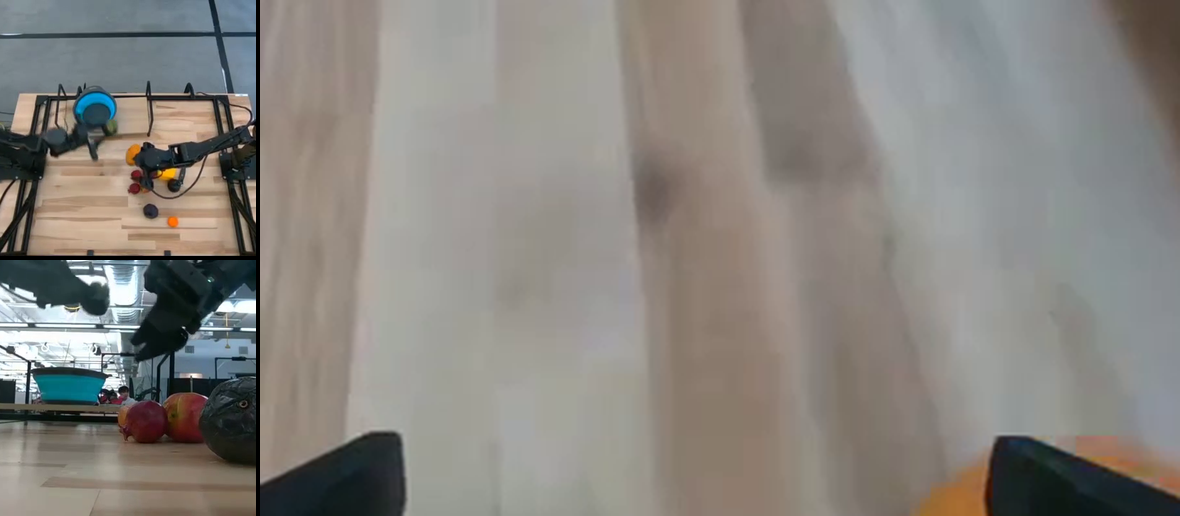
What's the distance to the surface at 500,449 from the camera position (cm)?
22.3

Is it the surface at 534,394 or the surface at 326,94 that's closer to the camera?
surface at 534,394

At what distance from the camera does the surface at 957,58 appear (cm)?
31.0

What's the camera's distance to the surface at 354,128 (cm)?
28.1

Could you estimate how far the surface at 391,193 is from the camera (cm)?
26.7

